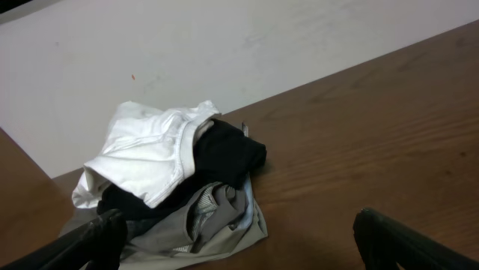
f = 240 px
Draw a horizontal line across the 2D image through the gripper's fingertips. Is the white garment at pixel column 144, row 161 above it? Yes.
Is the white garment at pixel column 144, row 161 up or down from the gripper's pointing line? Shift down.
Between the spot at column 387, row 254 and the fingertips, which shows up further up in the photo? In the photo, the fingertips appear further up.
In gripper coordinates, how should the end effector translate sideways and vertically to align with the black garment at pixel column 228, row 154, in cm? You'd move 1.7 cm to the left and 9.6 cm down.
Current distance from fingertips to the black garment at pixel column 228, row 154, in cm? I'd put it at 23.3 cm.
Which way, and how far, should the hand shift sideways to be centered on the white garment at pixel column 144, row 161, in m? About 0.109 m to the left, I think.
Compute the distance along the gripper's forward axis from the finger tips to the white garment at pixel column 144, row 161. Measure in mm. Approx. 160 mm.
